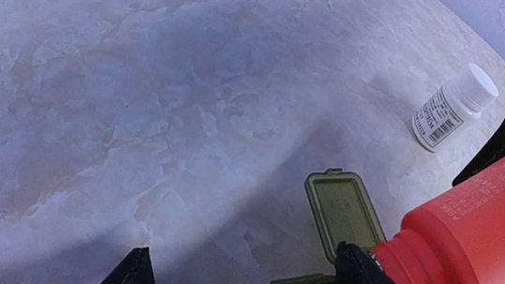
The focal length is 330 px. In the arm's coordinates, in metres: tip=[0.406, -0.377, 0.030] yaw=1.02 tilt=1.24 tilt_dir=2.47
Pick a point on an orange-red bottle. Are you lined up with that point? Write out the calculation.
Orange-red bottle: at (463, 255)
Going straight down, the gripper lands at: (226, 277)
Error right in the image ≈ 0.041 m
Error up in the image ≈ -0.013 m, after correcting for the viewing angle (in raw pixels, the point is above the landing spot)
Image right, in the arm's axes = (cos(yaw), sin(yaw)) = (cos(1.02), sin(1.02)) = (0.523, 0.852)
Image up, in the arm's axes = (-sin(yaw), cos(yaw)) = (-0.852, 0.523)
Move = error right × image right + error up × image up = 0.041 × (0.523, 0.852) + (-0.013) × (-0.852, 0.523) = (0.033, 0.028) m
New position = tip + move = (0.406, -0.377) + (0.033, 0.028) = (0.439, -0.349) m
Length of the move = √(0.033² + 0.028²) = 0.043 m
Lined up (within 0.02 m)? 0.043 ≥ 0.02, so no
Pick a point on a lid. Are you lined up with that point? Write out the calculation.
Lid: at (343, 208)
Going straight down, the gripper lands at: (226, 277)
Error right in the image ≈ 0.043 m
Error up in the image ≈ 0.024 m
Image right, in the arm's axes = (cos(yaw), sin(yaw)) = (cos(1.02), sin(1.02)) = (0.523, 0.852)
Image up, in the arm's axes = (-sin(yaw), cos(yaw)) = (-0.852, 0.523)
Move = error right × image right + error up × image up = 0.043 × (0.523, 0.852) + 0.024 × (-0.852, 0.523) = (0.002, 0.049) m
New position = tip + move = (0.406, -0.377) + (0.002, 0.049) = (0.408, -0.328) m
Length of the move = √(0.002² + 0.049²) = 0.049 m
Lined up (within 0.02 m)? 0.049 ≥ 0.02, so no
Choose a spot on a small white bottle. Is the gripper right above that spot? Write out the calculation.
Small white bottle: at (459, 102)
Going straight down, the gripper lands at: (226, 277)
Error right in the image ≈ 0.133 m
Error up in the image ≈ 0.087 m
Image right, in the arm's axes = (cos(yaw), sin(yaw)) = (cos(1.02), sin(1.02)) = (0.523, 0.852)
Image up, in the arm's axes = (-sin(yaw), cos(yaw)) = (-0.852, 0.523)
Move = error right × image right + error up × image up = 0.133 × (0.523, 0.852) + 0.087 × (-0.852, 0.523) = (-0.005, 0.159) m
New position = tip + move = (0.406, -0.377) + (-0.005, 0.159) = (0.401, -0.218) m
Length of the move = √((-0.005)² + 0.159²) = 0.159 m
Lined up (within 0.02 m)? 0.159 ≥ 0.02, so no
